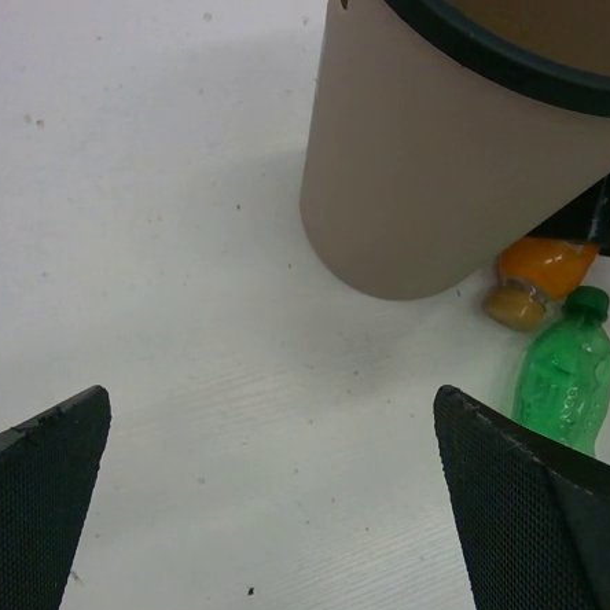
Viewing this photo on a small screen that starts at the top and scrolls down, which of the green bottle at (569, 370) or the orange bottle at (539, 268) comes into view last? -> The green bottle
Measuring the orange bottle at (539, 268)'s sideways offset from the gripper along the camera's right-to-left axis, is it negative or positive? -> Negative
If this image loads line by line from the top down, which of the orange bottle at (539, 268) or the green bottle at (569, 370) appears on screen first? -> The orange bottle
